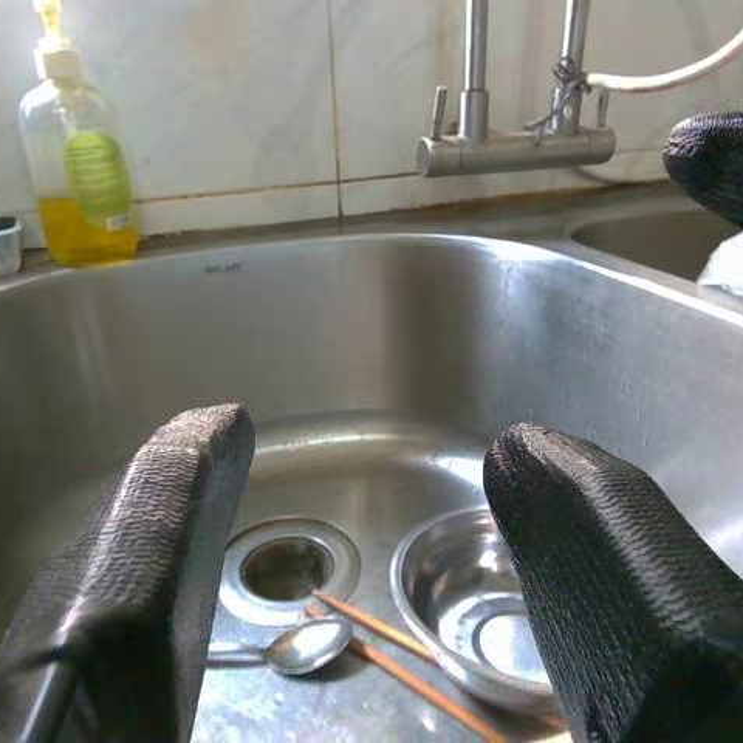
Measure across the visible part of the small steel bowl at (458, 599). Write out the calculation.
Actual size ≈ 11.6 cm
Edge pixels: (433, 520), (492, 703)
Apparent size = √((492 − 433)² + (703 − 520)²) = 192 px
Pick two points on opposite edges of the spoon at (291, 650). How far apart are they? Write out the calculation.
Actual size ≈ 7.5 cm
Edge pixels: (232, 665), (351, 636)
Apparent size = √((351 − 232)² + (665 − 636)²) = 122 px
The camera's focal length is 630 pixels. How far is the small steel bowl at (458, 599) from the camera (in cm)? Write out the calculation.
Depth = focal length × actual size ÷ apparent size = 630 × 11.6 ÷ 192 = 38.1 cm
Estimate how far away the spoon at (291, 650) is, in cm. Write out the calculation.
Depth = focal length × actual size ÷ apparent size = 630 × 7.5 ÷ 122 = 38.7 cm
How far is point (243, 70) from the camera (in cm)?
50.8
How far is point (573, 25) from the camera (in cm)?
46.6
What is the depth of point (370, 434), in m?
0.561
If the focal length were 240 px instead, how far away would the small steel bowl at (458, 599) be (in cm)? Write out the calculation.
Depth = focal length × actual size ÷ apparent size = 240 × 11.6 ÷ 192 = 14.5 cm
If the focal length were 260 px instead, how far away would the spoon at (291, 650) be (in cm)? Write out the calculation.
Depth = focal length × actual size ÷ apparent size = 260 × 7.5 ÷ 122 = 16.0 cm
